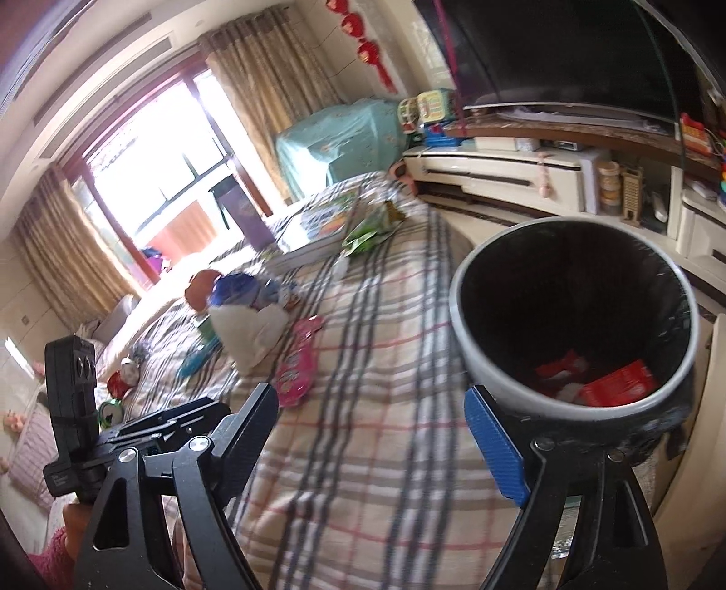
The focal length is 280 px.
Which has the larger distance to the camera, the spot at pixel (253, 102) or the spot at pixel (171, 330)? Looks like the spot at pixel (253, 102).
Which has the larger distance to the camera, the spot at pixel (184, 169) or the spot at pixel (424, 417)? Looks like the spot at pixel (184, 169).
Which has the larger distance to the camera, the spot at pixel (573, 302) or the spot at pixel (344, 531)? Looks like the spot at pixel (573, 302).
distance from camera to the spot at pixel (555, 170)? The depth is 30.6 in.
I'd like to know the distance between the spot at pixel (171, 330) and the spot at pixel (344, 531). 23.0 in
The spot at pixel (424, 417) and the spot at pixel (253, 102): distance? Estimated: 105.5 in.
